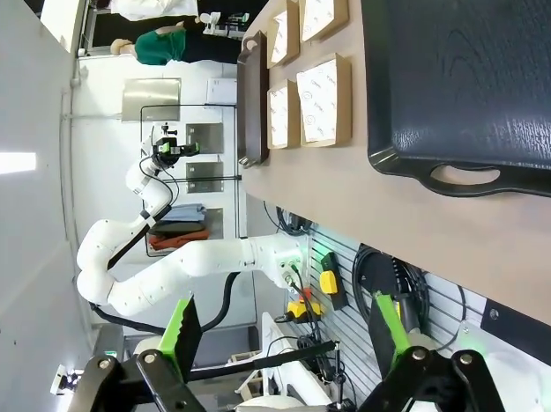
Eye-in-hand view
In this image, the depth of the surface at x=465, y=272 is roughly 278 mm.
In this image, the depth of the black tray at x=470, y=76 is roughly 250 mm.
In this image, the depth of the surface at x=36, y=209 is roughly 2713 mm.
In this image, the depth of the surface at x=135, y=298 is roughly 878 mm.
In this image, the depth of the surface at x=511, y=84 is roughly 208 mm.
